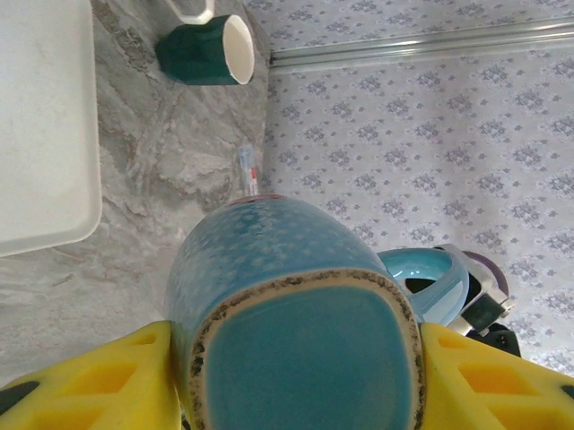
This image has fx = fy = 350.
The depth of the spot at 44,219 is 33.6 centimetres.
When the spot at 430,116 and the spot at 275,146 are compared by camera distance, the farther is the spot at 275,146.
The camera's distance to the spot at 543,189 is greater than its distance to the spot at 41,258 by 36.4 centimetres.
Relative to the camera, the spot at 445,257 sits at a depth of 13.1 centimetres.
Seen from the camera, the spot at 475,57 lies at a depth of 75.4 centimetres.
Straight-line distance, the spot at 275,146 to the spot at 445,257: 79.7 centimetres.
